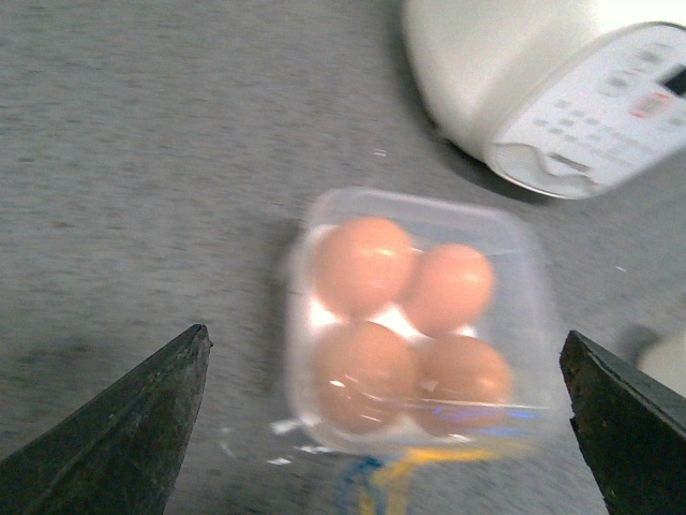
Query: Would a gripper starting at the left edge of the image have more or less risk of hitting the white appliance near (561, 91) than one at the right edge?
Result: less
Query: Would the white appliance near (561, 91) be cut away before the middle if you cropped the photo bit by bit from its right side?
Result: yes
